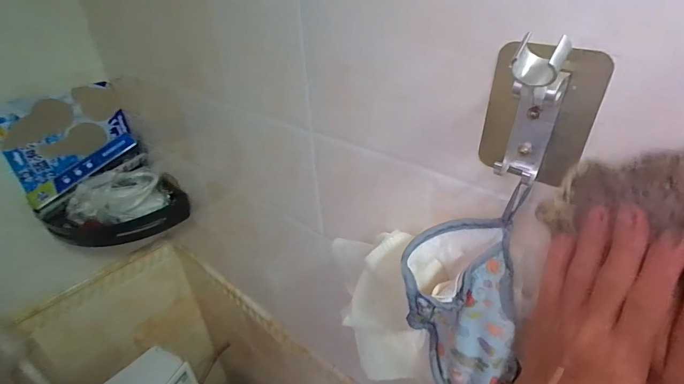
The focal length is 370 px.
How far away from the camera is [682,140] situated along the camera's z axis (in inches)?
8.14

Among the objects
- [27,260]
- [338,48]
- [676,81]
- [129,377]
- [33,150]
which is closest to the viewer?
[676,81]

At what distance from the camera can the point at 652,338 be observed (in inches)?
8.65

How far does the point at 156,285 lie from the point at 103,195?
34.2 centimetres

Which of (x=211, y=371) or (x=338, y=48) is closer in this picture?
(x=338, y=48)

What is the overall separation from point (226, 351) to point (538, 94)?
3.570 ft

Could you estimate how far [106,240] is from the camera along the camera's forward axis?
0.672m

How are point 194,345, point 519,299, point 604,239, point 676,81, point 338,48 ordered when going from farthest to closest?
point 194,345, point 338,48, point 519,299, point 604,239, point 676,81

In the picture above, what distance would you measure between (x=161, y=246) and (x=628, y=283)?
0.930 meters

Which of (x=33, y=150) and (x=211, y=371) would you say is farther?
(x=211, y=371)

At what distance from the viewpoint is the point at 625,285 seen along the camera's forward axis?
229 millimetres

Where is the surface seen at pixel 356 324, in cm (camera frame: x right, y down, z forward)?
(1.4, 13.1, 36.6)

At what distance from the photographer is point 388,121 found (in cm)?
35.4

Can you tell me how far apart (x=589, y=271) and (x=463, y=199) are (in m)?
0.105

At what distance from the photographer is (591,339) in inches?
9.41

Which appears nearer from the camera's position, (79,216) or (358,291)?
(358,291)

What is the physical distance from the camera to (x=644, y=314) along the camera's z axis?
0.222 meters

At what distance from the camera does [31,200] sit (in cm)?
63.6

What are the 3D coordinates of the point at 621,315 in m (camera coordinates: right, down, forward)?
(0.174, 0.077, 0.230)

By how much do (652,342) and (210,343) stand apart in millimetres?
1094

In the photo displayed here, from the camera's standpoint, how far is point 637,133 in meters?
0.220

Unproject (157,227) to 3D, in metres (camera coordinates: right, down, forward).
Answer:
(-0.363, 0.070, 0.723)

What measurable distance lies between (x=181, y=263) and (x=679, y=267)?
99.8 cm
